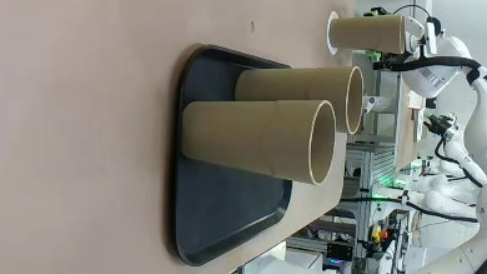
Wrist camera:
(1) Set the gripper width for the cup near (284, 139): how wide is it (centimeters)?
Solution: 7.2cm
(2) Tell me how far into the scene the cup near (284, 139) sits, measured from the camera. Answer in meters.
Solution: 0.427m
